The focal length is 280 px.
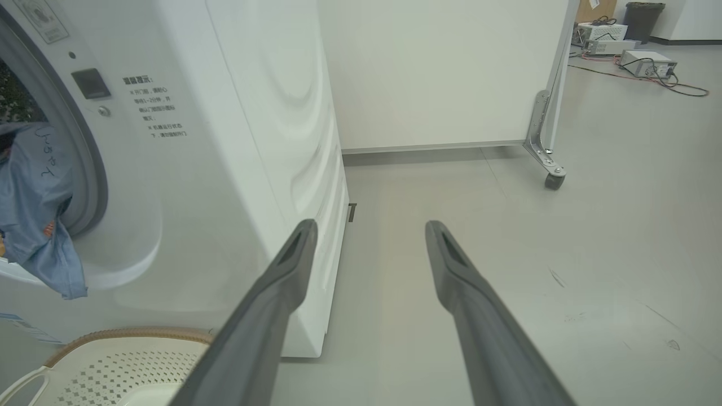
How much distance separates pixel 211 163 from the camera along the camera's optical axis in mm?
223

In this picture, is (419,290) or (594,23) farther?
(594,23)

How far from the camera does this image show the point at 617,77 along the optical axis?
4.953ft

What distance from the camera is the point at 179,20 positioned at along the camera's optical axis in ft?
0.565

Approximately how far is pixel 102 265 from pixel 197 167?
0.818 ft

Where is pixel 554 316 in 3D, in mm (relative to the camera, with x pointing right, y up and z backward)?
(353, -208, -488)

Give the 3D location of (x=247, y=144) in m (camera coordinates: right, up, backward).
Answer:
(-0.101, 0.051, -0.252)

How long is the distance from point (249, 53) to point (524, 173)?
0.853 m

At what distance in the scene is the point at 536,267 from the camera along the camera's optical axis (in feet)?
1.886

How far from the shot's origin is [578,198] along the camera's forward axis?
730 millimetres

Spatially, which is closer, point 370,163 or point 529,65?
point 529,65

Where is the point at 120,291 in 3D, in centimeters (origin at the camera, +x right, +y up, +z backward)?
(-30.3, -11.7, -34.4)

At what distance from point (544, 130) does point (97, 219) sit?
1065mm

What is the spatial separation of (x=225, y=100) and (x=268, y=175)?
9.0 cm

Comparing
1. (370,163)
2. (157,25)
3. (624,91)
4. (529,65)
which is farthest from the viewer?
(624,91)

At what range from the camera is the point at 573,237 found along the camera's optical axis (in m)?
0.625

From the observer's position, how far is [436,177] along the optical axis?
88.1 cm

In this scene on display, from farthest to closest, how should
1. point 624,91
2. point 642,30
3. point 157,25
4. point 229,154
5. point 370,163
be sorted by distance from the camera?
1. point 642,30
2. point 624,91
3. point 370,163
4. point 229,154
5. point 157,25

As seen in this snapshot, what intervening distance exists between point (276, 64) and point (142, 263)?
0.279 meters

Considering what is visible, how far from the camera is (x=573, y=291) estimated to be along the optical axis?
0.521 meters

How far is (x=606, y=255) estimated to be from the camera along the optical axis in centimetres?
57.8

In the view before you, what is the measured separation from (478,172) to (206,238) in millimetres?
815
